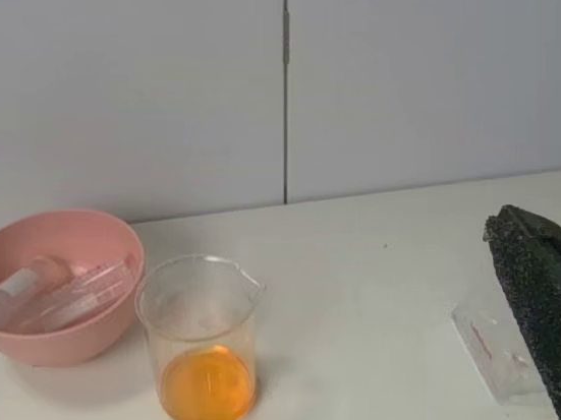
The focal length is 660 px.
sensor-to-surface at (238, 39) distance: 55.8 centimetres
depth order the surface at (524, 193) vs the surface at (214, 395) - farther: the surface at (524, 193)
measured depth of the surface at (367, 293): 57.9 centimetres
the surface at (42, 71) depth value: 53.4 centimetres
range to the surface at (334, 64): 59.3 centimetres
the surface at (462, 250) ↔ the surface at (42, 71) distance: 40.0 centimetres
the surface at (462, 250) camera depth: 61.9 centimetres
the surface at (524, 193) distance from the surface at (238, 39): 32.2 centimetres
